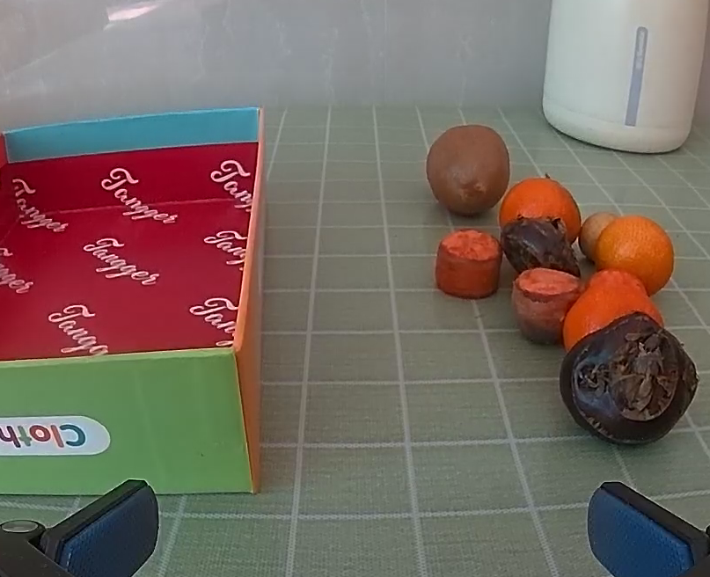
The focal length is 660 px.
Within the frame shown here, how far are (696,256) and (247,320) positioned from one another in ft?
0.868

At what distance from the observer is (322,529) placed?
18.2 centimetres

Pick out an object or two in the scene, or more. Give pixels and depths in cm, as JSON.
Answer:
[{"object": "empty red-lined cardboard box", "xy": [25, 426], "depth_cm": 16.9}]

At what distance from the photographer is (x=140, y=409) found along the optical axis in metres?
0.170

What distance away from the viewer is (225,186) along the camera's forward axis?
37.6 centimetres

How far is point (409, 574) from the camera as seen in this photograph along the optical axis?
16.8 cm

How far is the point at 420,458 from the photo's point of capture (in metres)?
0.209

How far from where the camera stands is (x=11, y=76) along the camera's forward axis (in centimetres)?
55.5

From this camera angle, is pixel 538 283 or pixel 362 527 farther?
pixel 538 283

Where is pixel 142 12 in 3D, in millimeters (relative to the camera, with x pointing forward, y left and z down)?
(532, 191, -249)

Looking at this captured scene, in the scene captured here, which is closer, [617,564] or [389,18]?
[617,564]

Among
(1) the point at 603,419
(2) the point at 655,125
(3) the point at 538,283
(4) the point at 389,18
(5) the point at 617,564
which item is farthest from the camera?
(4) the point at 389,18

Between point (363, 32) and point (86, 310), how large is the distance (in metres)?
0.376

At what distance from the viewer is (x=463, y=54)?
21.73 inches

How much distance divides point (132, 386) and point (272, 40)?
1.492 ft

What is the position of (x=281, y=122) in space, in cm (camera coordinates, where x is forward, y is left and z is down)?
(50.3, 5.7, -13.0)

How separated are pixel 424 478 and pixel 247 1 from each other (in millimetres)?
468

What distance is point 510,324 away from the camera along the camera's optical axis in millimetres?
275
